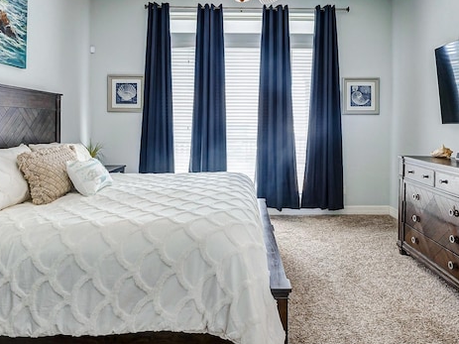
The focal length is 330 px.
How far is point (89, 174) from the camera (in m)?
2.275
